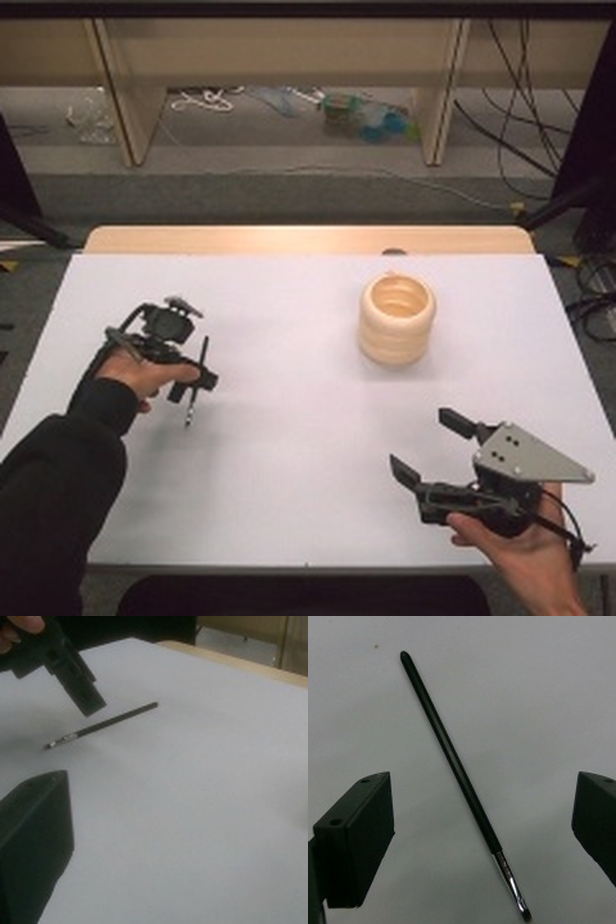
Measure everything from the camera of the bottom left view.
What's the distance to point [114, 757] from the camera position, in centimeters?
36.9 centimeters
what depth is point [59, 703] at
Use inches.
18.6 inches
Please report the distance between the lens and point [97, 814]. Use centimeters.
30.1 centimeters
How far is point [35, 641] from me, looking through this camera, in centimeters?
31.3 centimeters
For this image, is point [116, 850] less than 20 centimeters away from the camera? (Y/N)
N
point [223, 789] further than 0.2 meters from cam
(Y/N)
Y
